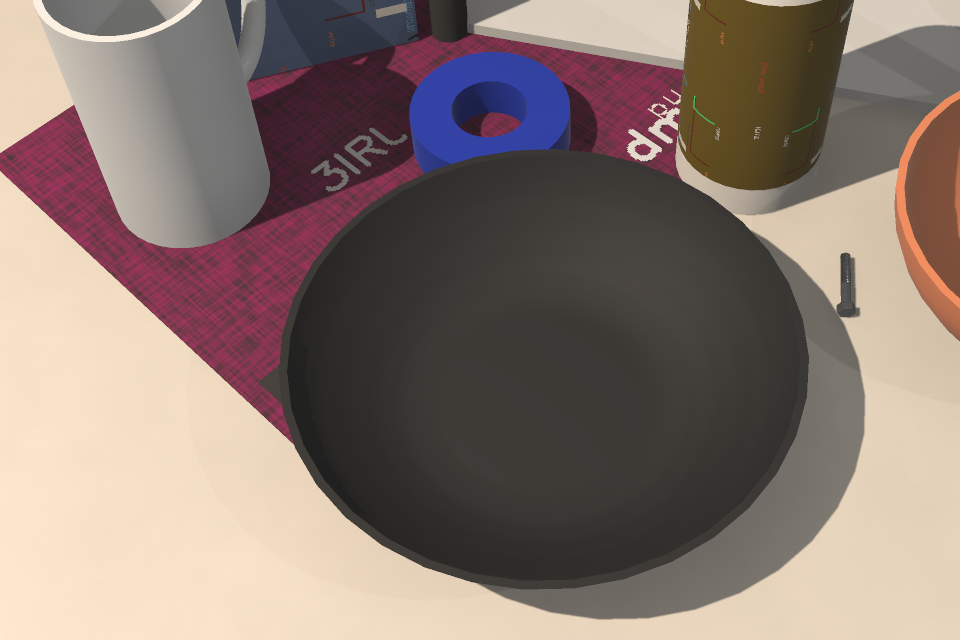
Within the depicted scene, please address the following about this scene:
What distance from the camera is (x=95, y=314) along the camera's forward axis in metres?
0.56

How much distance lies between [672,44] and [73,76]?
0.26 m

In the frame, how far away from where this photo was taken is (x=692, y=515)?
474mm

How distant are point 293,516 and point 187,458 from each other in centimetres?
4.8

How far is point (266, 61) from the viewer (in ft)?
2.06

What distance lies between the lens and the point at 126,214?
576 millimetres

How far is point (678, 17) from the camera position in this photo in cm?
63.6

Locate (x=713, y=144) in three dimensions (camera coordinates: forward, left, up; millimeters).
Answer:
(551, -91, 68)

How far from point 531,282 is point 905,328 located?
0.472 feet

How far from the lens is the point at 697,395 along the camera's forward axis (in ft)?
1.70

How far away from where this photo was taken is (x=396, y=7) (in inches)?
24.55

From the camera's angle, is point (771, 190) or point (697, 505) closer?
point (697, 505)

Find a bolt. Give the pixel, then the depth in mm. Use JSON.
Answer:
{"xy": [845, 279], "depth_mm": 549}

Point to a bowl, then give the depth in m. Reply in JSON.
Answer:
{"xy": [543, 369], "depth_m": 0.532}

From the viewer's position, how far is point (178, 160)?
53.9 cm

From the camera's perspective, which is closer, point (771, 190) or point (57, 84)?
point (771, 190)

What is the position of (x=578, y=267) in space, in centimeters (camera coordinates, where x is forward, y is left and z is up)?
(55.3, -3.8, 2.0)

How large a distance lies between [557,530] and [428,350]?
0.300 feet

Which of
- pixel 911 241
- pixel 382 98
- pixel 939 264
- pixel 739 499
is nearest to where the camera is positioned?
pixel 739 499
